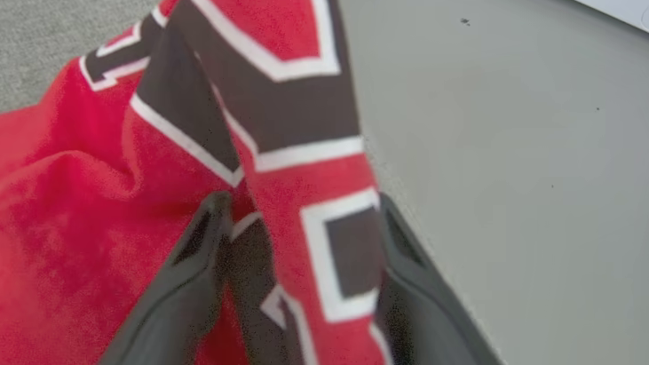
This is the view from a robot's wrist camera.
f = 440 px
quick q: point (603, 300) farther from cam than point (418, 2)? nope
So how far away from us is the floor at (568, 218) in this picture, in cm? A rough figure will do. Say it as you would aloud. fifty-five centimetres
Depth of point (535, 211) from the viewer, in cm? A rough figure will do. Say it as you would aloud. fifty-four centimetres
How far does point (384, 50) sit from the floor at (568, 218), in cm? A rough figure will do. Say it as you would aloud. thirty-one centimetres
the depth at point (597, 43), in cm? A rough figure will do. Say it as you would aloud. sixty-six centimetres
For this image, determine the depth of point (384, 50). I need it in cm. A rough figure will do. Say it as you would aloud. fifty-seven centimetres
